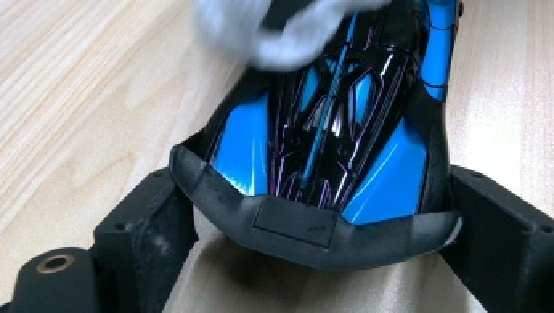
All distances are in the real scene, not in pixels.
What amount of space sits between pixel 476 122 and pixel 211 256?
10.2cm

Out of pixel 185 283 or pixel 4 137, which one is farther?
pixel 4 137

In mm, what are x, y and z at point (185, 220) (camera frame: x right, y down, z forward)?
(-23, 16, 87)

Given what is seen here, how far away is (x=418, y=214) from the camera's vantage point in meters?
0.070

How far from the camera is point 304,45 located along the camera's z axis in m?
0.094

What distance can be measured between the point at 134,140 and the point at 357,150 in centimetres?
9.3

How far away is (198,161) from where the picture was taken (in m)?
0.081

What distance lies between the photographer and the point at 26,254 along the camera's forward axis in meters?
0.116

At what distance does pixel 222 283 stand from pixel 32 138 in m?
0.101

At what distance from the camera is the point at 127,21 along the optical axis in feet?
0.571

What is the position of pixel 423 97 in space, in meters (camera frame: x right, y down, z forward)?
(0.035, -0.014, 0.083)

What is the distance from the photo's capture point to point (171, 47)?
16.1 cm

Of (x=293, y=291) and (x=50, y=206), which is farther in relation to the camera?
(x=50, y=206)

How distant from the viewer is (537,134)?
118mm

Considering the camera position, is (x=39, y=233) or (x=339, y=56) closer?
(x=339, y=56)

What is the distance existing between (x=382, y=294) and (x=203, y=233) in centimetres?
5.8

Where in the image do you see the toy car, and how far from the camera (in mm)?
(333, 121), 83 mm

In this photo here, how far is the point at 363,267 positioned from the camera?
0.217 ft
